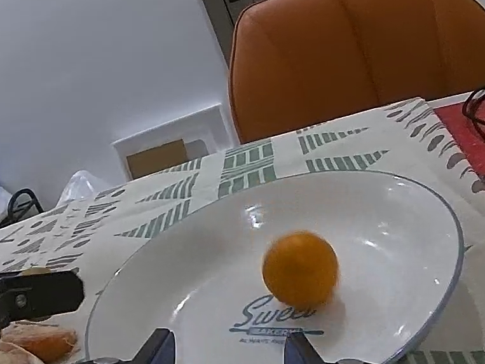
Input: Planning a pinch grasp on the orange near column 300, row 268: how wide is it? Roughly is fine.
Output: approx. 4 cm
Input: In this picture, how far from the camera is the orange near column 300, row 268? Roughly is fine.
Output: approx. 24 cm
